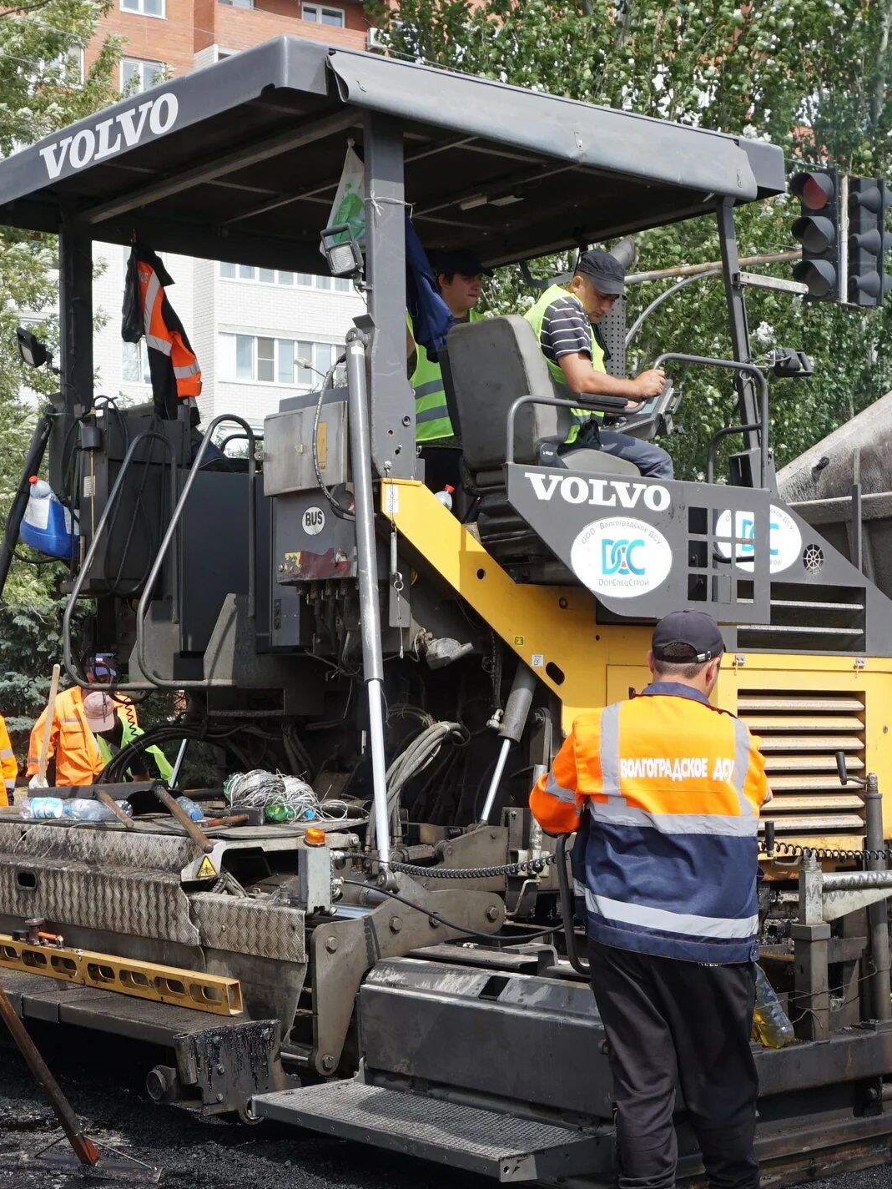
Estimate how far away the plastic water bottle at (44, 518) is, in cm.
728.1
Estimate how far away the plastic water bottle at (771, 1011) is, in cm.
534.4
